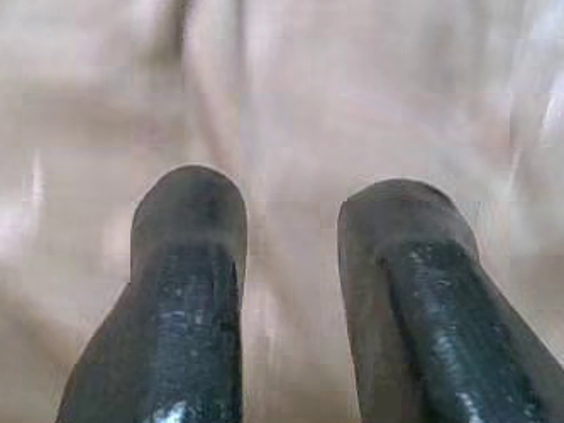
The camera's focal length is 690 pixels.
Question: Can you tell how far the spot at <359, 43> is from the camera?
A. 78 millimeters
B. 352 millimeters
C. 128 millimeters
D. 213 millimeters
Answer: B

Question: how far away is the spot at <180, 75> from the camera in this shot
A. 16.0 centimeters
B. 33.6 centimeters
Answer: B

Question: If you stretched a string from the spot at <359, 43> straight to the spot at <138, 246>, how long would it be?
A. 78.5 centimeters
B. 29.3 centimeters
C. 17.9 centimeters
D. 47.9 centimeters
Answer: B

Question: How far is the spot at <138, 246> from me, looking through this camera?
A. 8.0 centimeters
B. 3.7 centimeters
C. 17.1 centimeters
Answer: A

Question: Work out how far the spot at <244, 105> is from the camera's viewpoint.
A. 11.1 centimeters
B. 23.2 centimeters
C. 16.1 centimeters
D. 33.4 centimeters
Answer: D

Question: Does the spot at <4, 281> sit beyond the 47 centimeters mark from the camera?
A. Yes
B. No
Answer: B

